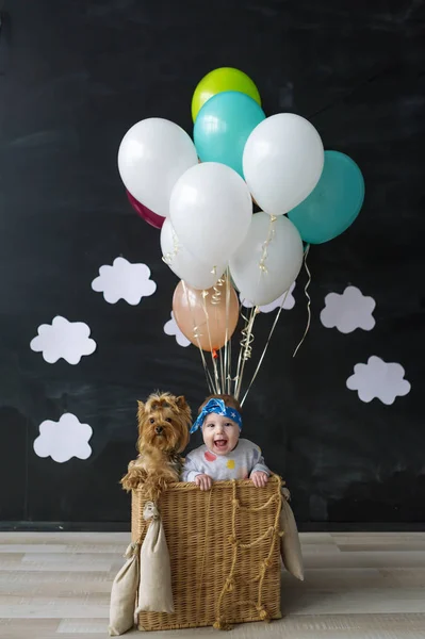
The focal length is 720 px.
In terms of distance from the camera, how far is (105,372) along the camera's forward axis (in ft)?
10.5

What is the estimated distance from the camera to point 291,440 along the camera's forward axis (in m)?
3.20

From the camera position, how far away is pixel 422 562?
2.73 m

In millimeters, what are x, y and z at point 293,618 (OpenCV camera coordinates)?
(246, 909, 2201)

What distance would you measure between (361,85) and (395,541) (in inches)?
78.6

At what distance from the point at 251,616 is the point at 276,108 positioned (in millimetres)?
2120

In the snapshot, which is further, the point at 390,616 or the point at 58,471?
the point at 58,471

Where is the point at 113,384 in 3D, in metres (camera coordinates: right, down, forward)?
(-0.44, 0.29, 3.19)

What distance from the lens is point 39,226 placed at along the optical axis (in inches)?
126

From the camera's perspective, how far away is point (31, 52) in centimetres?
323

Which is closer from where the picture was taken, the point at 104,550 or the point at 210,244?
the point at 210,244

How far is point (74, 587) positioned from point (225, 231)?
1309mm

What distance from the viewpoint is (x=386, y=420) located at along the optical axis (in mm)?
3219

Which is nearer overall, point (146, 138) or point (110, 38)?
point (146, 138)

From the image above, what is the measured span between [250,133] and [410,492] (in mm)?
1826

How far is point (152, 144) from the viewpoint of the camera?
2.25 m

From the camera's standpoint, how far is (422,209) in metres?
3.26

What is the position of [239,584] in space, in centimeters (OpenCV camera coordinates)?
(8, 81, 221)

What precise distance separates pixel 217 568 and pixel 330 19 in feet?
7.93

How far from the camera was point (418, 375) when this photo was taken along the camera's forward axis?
10.6ft

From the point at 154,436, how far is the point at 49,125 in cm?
165
